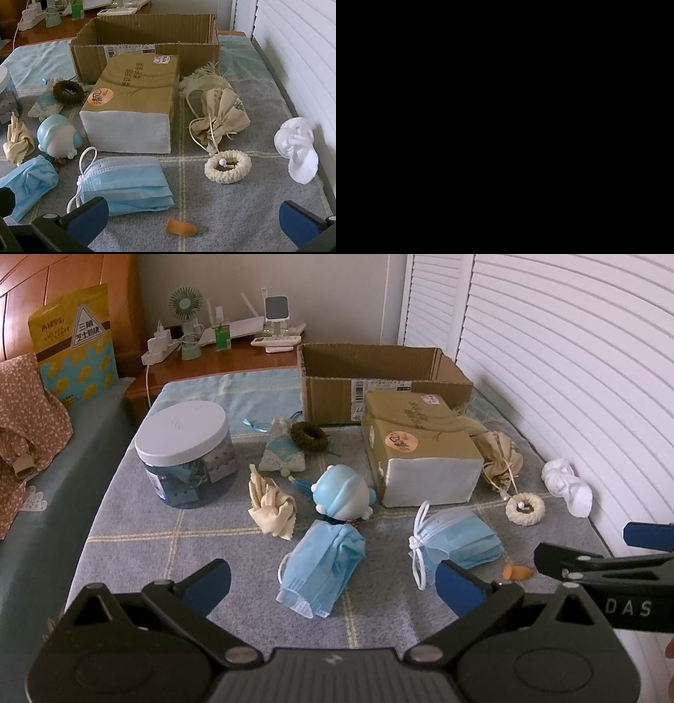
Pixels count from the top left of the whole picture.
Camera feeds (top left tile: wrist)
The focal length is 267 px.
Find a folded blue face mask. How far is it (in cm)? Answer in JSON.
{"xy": [129, 184], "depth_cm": 22.5}
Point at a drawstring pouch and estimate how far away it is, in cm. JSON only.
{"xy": [222, 112], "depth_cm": 29.4}
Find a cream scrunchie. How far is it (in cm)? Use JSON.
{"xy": [226, 167], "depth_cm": 27.6}
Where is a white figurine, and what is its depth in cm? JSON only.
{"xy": [60, 137], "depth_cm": 26.2}
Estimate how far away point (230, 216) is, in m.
0.237
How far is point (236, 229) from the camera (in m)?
0.227
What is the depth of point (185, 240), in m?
0.221
